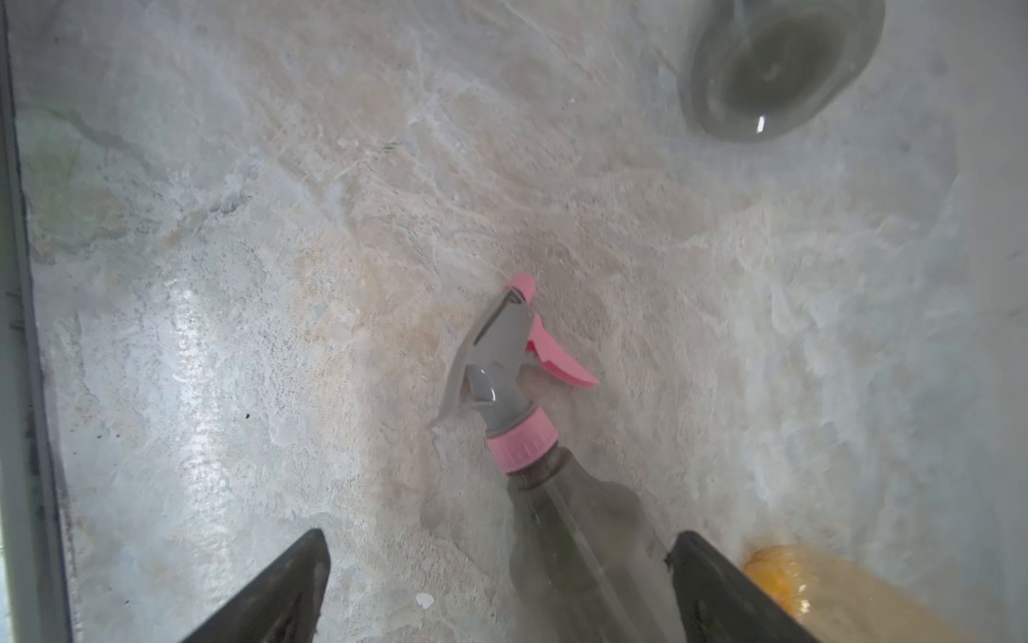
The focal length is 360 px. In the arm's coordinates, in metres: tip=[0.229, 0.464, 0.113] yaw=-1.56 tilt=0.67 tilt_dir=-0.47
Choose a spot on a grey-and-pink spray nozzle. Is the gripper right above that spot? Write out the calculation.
Grey-and-pink spray nozzle: pixel (490, 387)
Spot straight below the gripper: (436, 469)
Gap right in the image ≈ 0.015 m
Gap up in the image ≈ 0.040 m
Image right, in the arm's axes = (cos(yaw), sin(yaw)) = (cos(-1.56), sin(-1.56)) = (0.011, -1.000)
Image up, in the arm's axes = (-sin(yaw), cos(yaw)) = (1.000, 0.011)
Move = gap right · image right + gap up · image up = 0.015 · (0.011, -1.000) + 0.040 · (1.000, 0.011) = (0.040, -0.015) m
Target = tip + move = (0.229, 0.464) + (0.040, -0.015) = (0.269, 0.449) m
Distance to move = √(0.040² + (-0.015)²) = 0.043 m
Lined up (within 0.02 m)? 0.043 ≥ 0.02, so no
